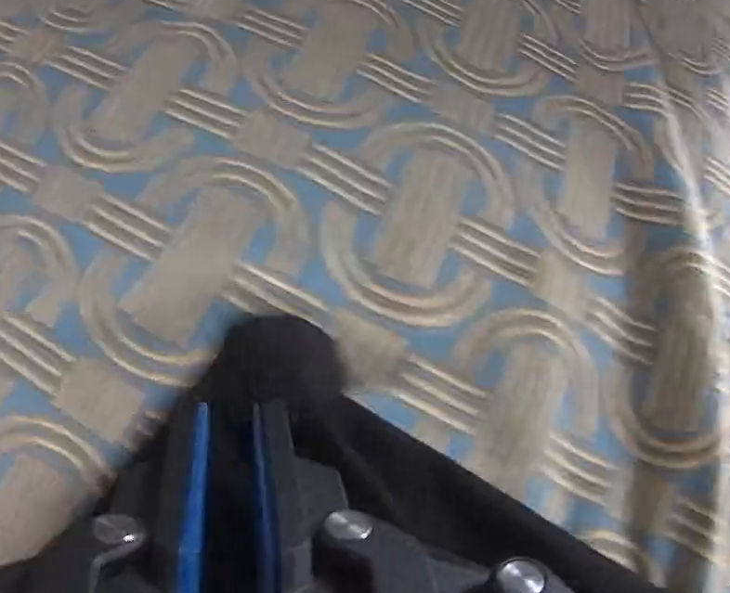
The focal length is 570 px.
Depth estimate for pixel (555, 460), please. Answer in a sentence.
Along the camera's viewing axis, pixel (555, 460) is 18 cm out.
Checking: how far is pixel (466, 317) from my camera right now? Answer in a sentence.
The distance from the camera to pixel (466, 317) is 19 cm.
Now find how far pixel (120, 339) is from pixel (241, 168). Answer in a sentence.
The direct distance between pixel (241, 168) and pixel (120, 339) works out to 8 cm.
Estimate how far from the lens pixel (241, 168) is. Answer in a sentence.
Measured from the camera, pixel (241, 168) is 20 cm away.
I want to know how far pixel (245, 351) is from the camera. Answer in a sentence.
The depth of pixel (245, 351) is 17 cm.
